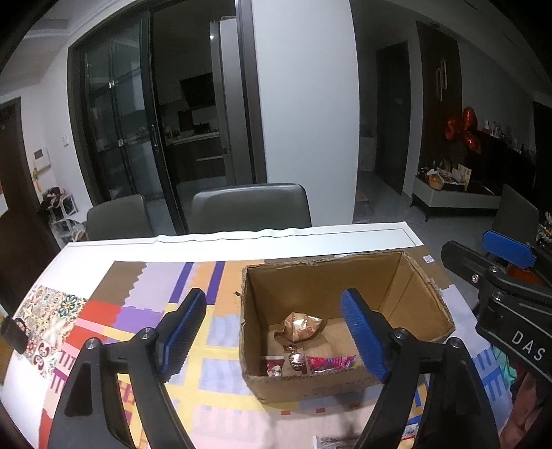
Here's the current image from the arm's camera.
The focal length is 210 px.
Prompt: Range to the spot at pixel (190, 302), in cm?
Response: 9.8 centimetres.

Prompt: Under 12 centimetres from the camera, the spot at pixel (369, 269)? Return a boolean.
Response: False

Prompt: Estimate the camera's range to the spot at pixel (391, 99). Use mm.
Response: 2179 millimetres.

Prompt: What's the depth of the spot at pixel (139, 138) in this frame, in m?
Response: 1.210 metres.

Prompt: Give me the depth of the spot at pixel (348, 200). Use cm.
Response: 137.8 centimetres.

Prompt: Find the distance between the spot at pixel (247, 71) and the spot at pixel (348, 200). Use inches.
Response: 41.2 inches.

